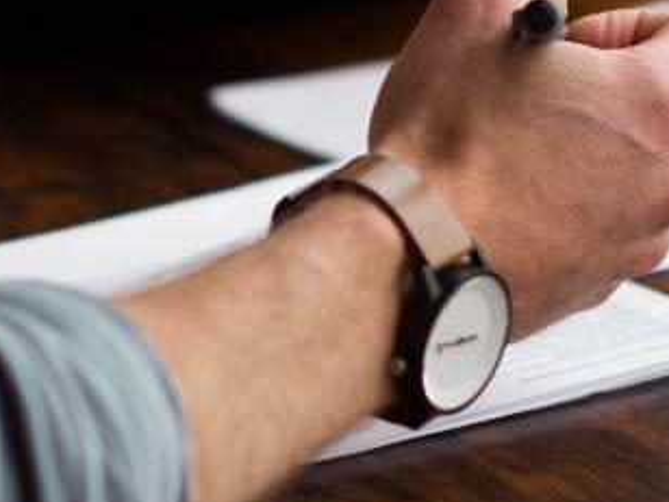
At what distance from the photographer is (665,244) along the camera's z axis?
38.5 inches

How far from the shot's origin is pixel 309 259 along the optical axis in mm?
852

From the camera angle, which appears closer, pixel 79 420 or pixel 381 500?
pixel 79 420

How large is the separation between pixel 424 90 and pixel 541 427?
0.13m

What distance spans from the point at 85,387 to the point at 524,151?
244 mm

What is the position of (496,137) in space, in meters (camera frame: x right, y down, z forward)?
(0.06, -0.04, 0.92)

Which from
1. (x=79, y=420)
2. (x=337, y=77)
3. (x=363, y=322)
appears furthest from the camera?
(x=337, y=77)

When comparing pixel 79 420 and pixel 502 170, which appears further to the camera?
pixel 502 170

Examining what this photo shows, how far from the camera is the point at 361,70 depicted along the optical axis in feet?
4.98

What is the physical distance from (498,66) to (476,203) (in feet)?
0.20

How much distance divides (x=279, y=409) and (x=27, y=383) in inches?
4.2

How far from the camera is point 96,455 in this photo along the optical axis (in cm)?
72

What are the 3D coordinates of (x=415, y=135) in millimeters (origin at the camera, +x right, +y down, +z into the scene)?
(28, -40, 933)

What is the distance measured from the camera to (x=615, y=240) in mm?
951

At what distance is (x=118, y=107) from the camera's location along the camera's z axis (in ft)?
4.75

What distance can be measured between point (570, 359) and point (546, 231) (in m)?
0.12

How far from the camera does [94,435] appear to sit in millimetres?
723

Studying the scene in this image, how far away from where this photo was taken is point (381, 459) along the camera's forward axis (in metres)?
0.95

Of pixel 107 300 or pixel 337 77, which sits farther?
pixel 337 77

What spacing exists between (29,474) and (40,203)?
0.57m

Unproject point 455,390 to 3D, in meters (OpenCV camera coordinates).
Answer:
(0.04, 0.05, 0.90)

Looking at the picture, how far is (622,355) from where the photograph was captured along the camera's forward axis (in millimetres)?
1030

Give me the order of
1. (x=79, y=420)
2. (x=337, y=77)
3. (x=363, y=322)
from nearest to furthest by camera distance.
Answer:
(x=79, y=420) < (x=363, y=322) < (x=337, y=77)
